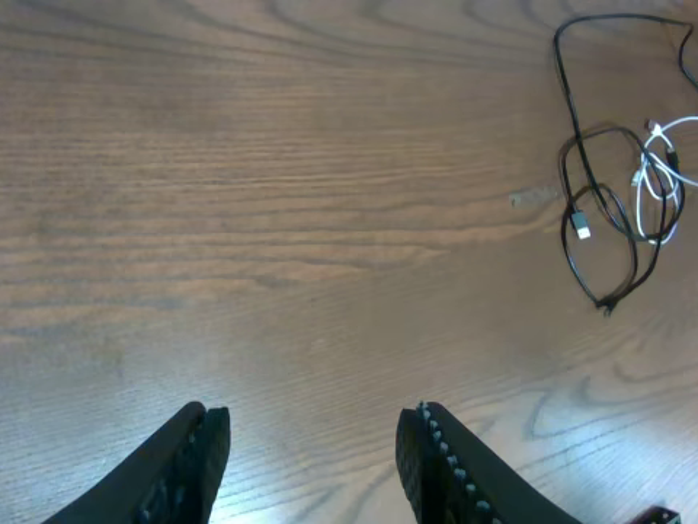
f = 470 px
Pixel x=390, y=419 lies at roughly 44.4 cm from the camera.
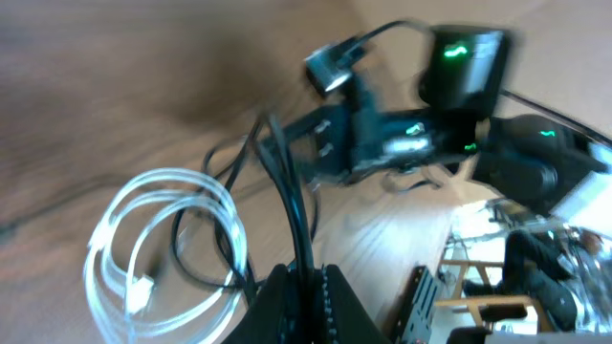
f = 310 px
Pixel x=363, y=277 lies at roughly 52.5 cm from the camera.
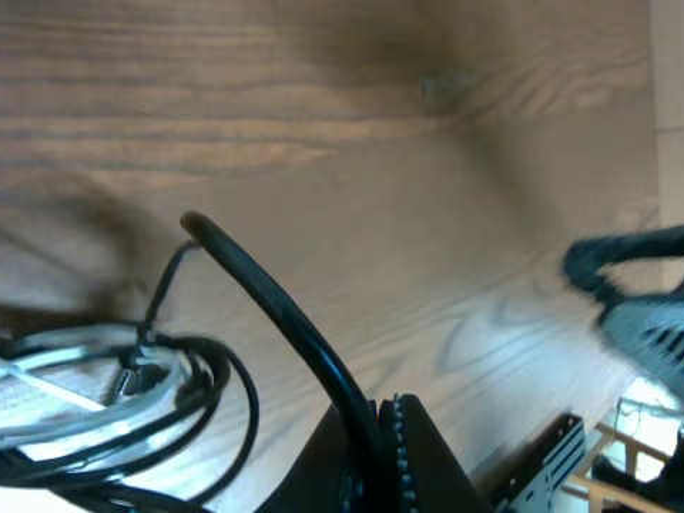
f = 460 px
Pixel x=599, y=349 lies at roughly 63.9 cm from the camera.
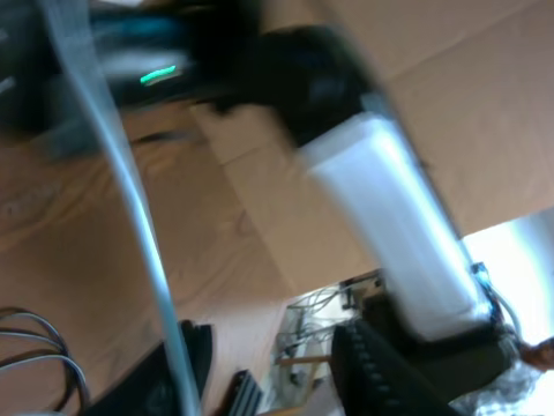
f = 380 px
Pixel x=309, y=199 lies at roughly 92.3 cm from the camera.
